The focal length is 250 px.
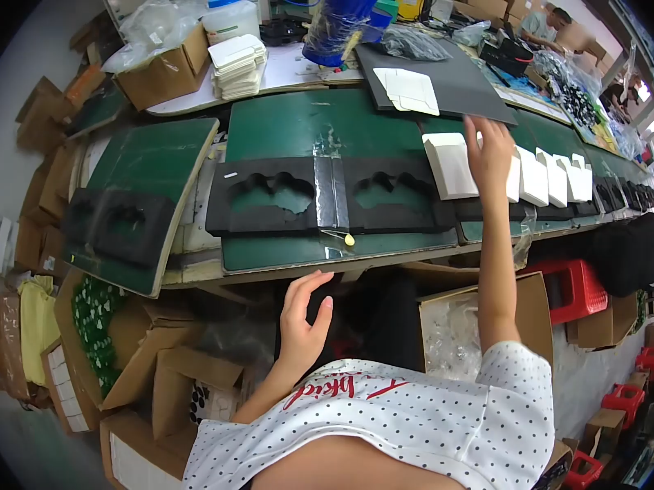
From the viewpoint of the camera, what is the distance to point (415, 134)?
457 millimetres

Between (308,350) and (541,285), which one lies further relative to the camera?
(541,285)

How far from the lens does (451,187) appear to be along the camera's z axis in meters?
0.352

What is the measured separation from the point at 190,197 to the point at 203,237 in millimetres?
115

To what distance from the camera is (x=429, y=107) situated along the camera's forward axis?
1.449 ft

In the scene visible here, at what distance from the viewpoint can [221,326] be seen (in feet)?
3.391

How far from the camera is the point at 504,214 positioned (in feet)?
0.915

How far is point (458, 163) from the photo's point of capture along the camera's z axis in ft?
1.167

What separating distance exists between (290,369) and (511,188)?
47.8cm

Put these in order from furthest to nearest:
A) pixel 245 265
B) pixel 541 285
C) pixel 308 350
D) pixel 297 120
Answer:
pixel 541 285 > pixel 297 120 > pixel 245 265 > pixel 308 350

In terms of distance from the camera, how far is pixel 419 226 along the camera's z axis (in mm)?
362

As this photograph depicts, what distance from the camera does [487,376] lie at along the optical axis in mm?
227

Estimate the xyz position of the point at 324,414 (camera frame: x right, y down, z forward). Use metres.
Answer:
(-0.003, 0.175, 0.216)

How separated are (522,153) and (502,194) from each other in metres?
0.223

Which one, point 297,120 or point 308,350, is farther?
point 297,120

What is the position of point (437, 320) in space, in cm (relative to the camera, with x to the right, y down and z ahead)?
(46.9, 31.7, 96.0)

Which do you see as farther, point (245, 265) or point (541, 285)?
point (541, 285)

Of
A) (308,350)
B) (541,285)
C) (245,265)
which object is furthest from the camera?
(541,285)

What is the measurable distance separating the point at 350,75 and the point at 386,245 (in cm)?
43.9

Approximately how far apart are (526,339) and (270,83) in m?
1.157

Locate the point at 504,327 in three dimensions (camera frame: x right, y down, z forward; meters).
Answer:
(0.258, 0.118, 0.281)

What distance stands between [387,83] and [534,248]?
2.503 feet

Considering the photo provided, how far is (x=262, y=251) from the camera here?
37.3 cm
